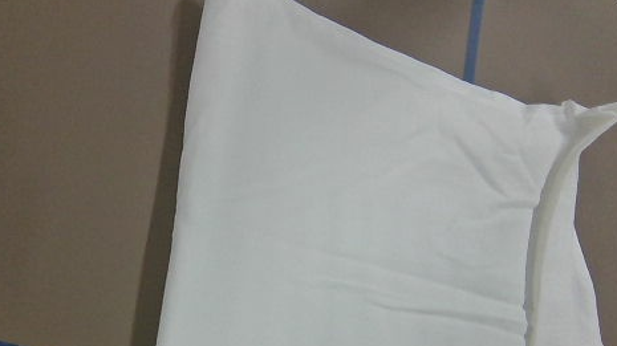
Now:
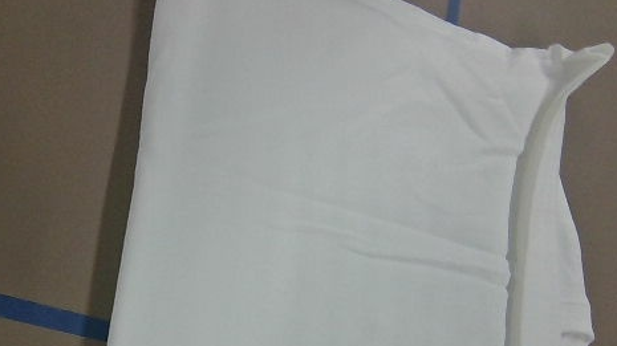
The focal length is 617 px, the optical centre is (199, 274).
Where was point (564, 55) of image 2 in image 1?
[577, 110]
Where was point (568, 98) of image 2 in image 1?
[582, 153]
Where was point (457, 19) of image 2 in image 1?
[473, 78]
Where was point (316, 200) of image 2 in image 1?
[341, 257]
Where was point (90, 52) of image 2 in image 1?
[131, 122]
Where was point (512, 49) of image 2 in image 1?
[527, 106]
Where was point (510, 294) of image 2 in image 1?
[527, 344]
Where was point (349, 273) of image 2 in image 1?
[373, 327]
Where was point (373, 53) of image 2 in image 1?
[394, 114]
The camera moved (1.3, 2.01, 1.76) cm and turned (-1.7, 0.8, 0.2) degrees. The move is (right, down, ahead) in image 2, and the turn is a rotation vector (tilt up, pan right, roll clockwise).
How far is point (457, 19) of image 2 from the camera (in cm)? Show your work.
In image 1: (473, 78)
Lens distortion: small
With the camera's turn undone = (473, 78) rotated by (1.7, -0.8, -0.2) degrees = (465, 58)
Disparity in y = 58 - 19 = 39 px
Pixels from centre = 58 - 274 = -216 px
Depth = (focal length * move down - pixels from centre * move ahead) / disparity = (617 * 2.01 - (-216) * 1.76) / 39 = (1240.17 - (-380.16)) / 39 = 1620.33 / 39 = 41.5 cm
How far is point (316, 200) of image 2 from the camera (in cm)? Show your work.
In image 1: (341, 257)
Lens distortion: small
With the camera's turn undone = (341, 257) rotated by (1.7, -0.8, -0.2) degrees = (332, 238)
Disparity in y = 238 - 200 = 38 px
Pixels from centre = 238 - 274 = -36 px
Depth = (focal length * move down - pixels from centre * move ahead) / disparity = (617 * 2.01 - (-36) * 1.76) / 38 = (1240.17 - (-63.36)) / 38 = 1303.53 / 38 = 34.3 cm
